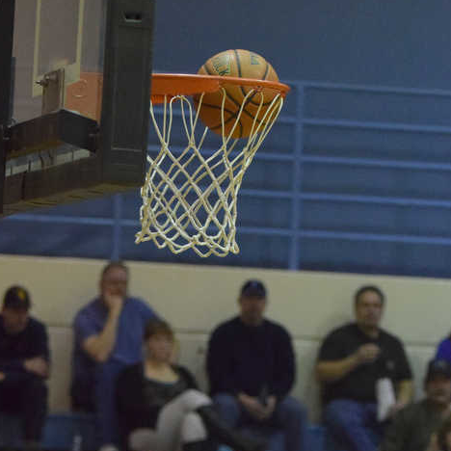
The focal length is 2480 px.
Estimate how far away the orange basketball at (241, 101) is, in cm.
875.0
